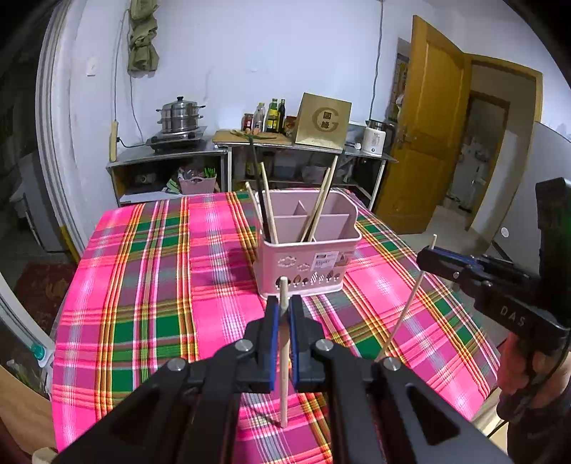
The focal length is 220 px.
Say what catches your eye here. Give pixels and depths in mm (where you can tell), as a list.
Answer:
- gold box [322, 123]: 1092 mm
- pink divided utensil holder [306, 250]: 290 mm
- steel counter [171, 154]: 986 mm
- pale wooden chopstick [283, 393]
- yellow door [435, 136]: 1306 mm
- pink plaid cloth [160, 271]: 350 mm

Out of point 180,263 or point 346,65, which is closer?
point 180,263

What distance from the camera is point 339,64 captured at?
1.19m

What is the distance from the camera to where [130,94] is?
0.91 metres

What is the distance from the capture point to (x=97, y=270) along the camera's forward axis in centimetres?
32.1

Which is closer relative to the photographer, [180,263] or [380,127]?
[180,263]

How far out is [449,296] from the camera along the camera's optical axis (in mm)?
364

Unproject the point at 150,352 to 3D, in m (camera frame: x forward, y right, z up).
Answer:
(0.234, -0.179, -0.146)

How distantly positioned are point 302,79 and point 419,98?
875mm

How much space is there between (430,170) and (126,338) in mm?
2131

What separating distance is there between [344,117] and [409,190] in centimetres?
90.2

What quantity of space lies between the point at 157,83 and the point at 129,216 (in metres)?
1.29

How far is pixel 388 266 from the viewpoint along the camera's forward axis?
0.43 meters

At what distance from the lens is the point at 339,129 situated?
1122 mm

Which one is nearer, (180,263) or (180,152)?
(180,263)

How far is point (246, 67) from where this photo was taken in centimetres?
113.3

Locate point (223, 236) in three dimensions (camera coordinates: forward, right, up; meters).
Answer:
(0.451, -0.124, 0.019)

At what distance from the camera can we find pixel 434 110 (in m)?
1.16
